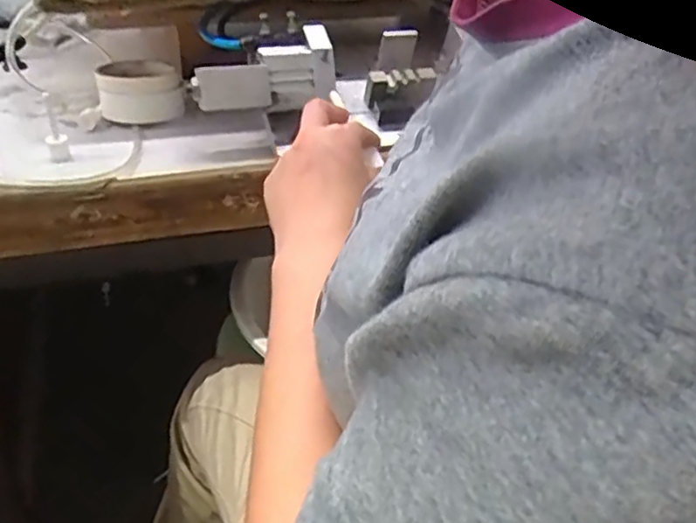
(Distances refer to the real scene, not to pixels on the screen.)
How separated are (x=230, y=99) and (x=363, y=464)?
0.49 m

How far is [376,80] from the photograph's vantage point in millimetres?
656

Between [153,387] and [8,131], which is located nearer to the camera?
[8,131]

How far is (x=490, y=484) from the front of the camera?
0.342ft

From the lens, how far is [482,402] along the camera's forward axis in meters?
0.11

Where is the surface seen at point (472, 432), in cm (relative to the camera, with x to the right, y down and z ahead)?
(2.1, 2.9, 11.0)

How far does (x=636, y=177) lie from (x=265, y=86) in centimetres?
53.8

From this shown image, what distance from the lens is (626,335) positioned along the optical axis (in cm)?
8.6

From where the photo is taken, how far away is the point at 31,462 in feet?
2.86

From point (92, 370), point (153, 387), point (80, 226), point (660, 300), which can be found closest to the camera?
point (660, 300)

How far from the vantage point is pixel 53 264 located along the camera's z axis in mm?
610

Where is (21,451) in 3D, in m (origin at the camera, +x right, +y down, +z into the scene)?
(-0.426, 0.248, 0.854)

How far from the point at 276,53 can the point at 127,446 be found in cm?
68.1

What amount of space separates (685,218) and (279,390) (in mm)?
254

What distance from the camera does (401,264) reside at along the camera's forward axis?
0.17 meters

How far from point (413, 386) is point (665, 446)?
5.6cm

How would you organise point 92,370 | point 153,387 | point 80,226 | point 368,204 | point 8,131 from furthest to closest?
1. point 153,387
2. point 92,370
3. point 8,131
4. point 80,226
5. point 368,204

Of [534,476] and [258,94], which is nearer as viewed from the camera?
[534,476]

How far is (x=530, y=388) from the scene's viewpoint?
100 millimetres

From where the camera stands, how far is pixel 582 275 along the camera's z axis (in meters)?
0.09

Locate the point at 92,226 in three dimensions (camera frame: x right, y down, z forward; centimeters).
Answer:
(-23.1, -3.2, 59.1)

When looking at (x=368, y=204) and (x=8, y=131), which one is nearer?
(x=368, y=204)
